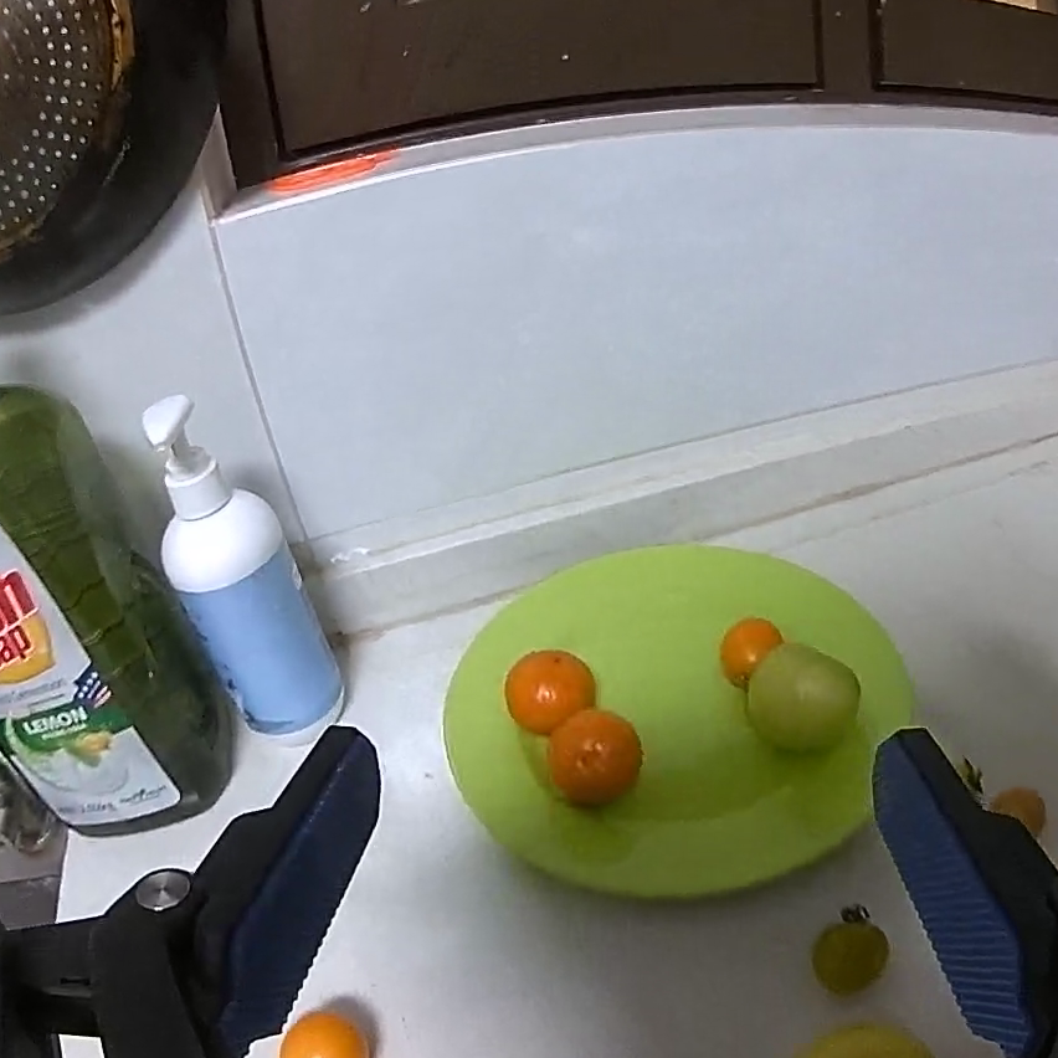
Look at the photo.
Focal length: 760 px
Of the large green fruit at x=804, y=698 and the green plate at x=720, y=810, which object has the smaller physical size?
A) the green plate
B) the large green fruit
B
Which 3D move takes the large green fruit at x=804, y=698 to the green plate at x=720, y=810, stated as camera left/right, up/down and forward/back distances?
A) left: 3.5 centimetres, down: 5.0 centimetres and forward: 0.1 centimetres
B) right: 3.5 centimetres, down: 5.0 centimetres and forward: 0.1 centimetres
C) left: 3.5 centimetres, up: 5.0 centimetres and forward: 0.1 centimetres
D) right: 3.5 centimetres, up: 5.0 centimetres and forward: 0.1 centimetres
A
